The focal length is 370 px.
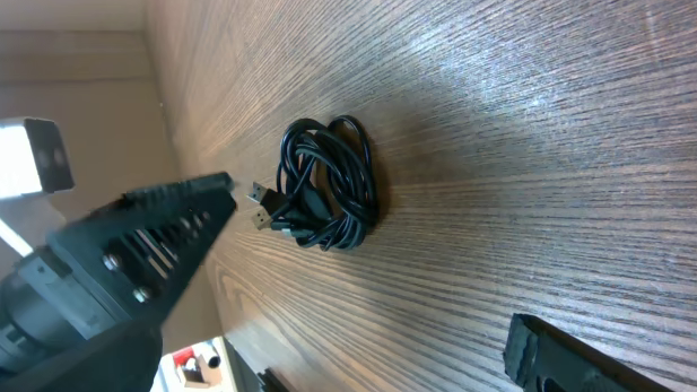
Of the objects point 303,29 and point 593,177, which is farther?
point 303,29

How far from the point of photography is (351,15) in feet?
0.642

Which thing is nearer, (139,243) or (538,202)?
(538,202)

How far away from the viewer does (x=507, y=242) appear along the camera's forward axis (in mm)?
149

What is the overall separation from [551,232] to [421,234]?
0.069 metres

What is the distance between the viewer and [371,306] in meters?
0.255

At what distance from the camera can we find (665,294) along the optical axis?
0.108 meters

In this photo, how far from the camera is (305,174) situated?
0.808 feet

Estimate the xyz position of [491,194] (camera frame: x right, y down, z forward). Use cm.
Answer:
(5.8, 0.0, 14.9)

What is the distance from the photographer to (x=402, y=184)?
195mm

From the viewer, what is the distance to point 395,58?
177 millimetres

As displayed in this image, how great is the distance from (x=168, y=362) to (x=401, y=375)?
2259mm

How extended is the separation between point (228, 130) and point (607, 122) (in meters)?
0.406

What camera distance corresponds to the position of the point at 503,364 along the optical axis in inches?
6.51

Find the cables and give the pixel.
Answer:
(327, 188)

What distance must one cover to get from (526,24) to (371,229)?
14.2 centimetres

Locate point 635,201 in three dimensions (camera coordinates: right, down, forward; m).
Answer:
(0.084, 0.002, 0.108)

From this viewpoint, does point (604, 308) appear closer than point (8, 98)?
Yes
